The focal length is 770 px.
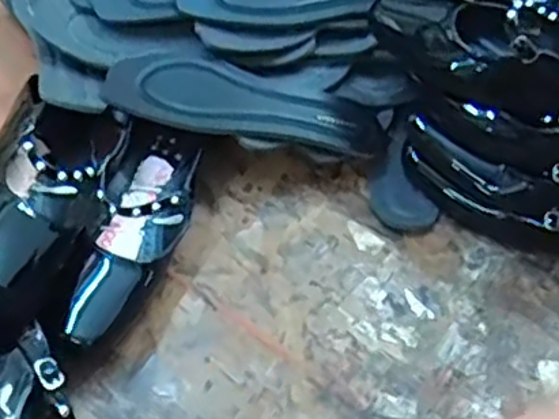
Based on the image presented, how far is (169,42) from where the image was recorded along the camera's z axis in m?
0.628

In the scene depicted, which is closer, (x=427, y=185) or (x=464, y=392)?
(x=464, y=392)

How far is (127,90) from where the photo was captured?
0.613 metres

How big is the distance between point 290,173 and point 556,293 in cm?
22.5

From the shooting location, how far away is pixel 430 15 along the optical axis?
588 millimetres

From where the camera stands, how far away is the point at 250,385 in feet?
1.747

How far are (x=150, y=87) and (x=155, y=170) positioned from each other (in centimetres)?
6.6

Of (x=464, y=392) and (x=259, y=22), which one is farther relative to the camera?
(x=259, y=22)

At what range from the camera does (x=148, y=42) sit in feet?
2.075

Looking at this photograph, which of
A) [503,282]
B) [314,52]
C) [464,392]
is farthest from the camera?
[314,52]

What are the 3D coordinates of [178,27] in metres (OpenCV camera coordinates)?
(-0.083, -0.149, 0.635)

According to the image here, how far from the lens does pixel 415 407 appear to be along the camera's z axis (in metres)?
0.524

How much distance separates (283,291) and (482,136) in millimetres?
185

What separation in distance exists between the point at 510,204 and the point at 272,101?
0.199m

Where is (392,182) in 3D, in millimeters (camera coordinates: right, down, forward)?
(93, -22, 637)

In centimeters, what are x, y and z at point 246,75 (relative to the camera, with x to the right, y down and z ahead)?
(-2.6, -10.8, 62.1)

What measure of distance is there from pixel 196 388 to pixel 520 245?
272 mm

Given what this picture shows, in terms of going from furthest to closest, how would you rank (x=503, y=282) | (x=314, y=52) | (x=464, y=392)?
(x=314, y=52) → (x=503, y=282) → (x=464, y=392)

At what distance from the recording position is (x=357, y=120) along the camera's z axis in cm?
63.1

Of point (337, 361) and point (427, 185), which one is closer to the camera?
point (337, 361)

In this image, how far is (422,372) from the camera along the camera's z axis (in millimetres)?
537

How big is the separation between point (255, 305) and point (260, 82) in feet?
0.601

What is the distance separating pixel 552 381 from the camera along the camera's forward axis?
1.779ft
